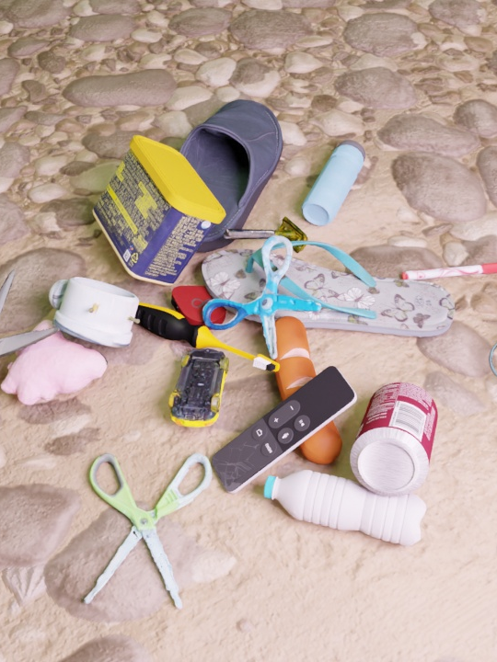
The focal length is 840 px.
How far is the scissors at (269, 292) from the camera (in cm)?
84.5
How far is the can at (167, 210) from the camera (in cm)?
93.2
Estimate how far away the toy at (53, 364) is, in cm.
85.3
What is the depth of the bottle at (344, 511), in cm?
72.7
